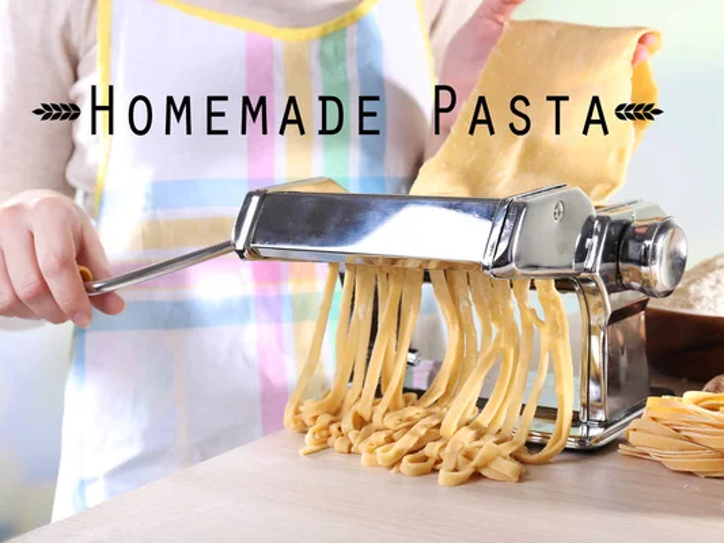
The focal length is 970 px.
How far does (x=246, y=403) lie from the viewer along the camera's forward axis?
1.03 m

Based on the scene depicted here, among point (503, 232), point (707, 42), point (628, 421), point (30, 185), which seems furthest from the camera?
point (707, 42)

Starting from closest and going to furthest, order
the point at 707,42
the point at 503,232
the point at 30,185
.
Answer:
the point at 503,232 → the point at 30,185 → the point at 707,42

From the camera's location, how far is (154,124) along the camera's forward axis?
1.01m

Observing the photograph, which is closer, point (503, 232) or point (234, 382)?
point (503, 232)

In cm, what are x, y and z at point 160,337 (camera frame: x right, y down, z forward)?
(-21, 7, 102)

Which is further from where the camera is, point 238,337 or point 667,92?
point 667,92

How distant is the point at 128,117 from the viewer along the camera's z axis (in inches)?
39.5

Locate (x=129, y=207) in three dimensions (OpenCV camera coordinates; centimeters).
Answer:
(-24, -7, 101)

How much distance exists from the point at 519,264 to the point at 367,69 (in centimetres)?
53

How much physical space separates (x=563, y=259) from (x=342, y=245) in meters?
0.15

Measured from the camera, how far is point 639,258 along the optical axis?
690 millimetres

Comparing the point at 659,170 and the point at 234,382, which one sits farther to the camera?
the point at 659,170

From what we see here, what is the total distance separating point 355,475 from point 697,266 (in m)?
0.46

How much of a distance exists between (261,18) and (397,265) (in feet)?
1.52

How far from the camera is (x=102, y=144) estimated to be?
1017 millimetres

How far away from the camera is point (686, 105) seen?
1742mm

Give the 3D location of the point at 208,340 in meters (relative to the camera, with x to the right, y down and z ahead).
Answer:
(-0.16, 0.07, 1.02)

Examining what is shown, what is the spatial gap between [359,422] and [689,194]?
119 centimetres

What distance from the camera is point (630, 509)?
23.8 inches

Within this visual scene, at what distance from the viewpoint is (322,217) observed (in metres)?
0.68

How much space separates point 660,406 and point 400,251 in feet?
0.75

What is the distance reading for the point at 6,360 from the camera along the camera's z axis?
1774mm
